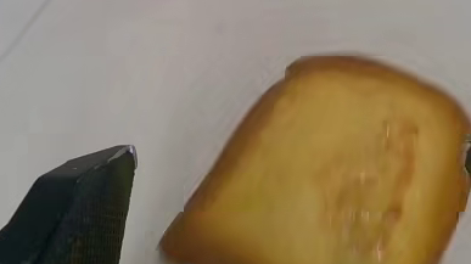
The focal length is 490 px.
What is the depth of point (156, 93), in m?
0.268
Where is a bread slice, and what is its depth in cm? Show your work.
Position in the image: (323, 217)
Endpoints: (231, 138), (445, 247)
Apparent size = √((445 - 231)² + (247 - 138)²) = 240 px
Real size ≈ 10.3 cm
Distance = focal length × real size / apparent size = 490 × 10.3 / 240 = 21.0 cm
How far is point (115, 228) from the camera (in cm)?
8.9
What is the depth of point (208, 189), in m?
0.211
